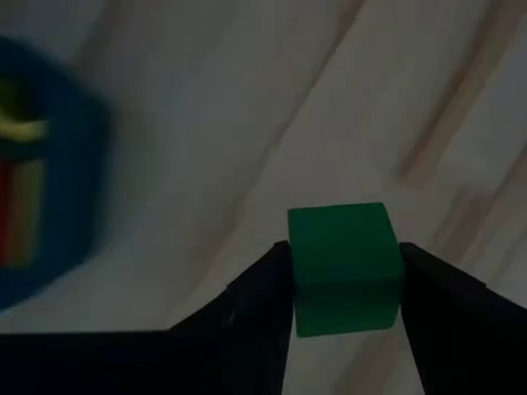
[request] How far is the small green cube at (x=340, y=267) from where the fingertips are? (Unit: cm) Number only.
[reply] 1.5
